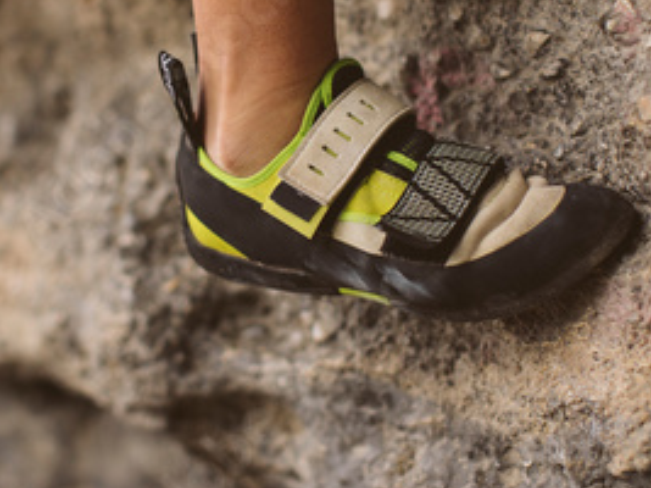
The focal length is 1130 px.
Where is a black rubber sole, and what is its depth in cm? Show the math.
Location: (415, 274)
Edges: (206, 269), (630, 235)
Span in the image = √((630 − 206)² + (269 − 235)²) = 425 px
True span ≈ 21.3 cm
Distance from the camera = focal length × true span / span in the image = 1130 × 21.3 / 425 = 56.6 cm
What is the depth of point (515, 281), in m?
0.532
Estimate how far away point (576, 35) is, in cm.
60.5
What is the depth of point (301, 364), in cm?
71.2
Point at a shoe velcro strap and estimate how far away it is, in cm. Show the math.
Location: (337, 150)
Edges: (286, 211), (384, 89)
Span in the image = √((384 − 286)² + (211 − 89)²) = 156 px
True span ≈ 7.8 cm
Distance from the camera = focal length × true span / span in the image = 1130 × 7.8 / 156 = 56.5 cm
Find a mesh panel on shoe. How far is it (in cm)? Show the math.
Location: (442, 196)
Edges: (405, 245), (479, 150)
Span in the image = √((479 − 405)² + (245 − 150)²) = 120 px
True span ≈ 5.8 cm
Distance from the camera = focal length × true span / span in the image = 1130 × 5.8 / 120 = 54.6 cm
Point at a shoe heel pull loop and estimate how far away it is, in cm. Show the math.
Location: (179, 93)
Edges: (164, 52), (198, 147)
Span in the image = √((198 − 164)² + (147 − 52)²) = 101 px
True span ≈ 5.3 cm
Distance from the camera = focal length × true span / span in the image = 1130 × 5.3 / 101 = 59.3 cm
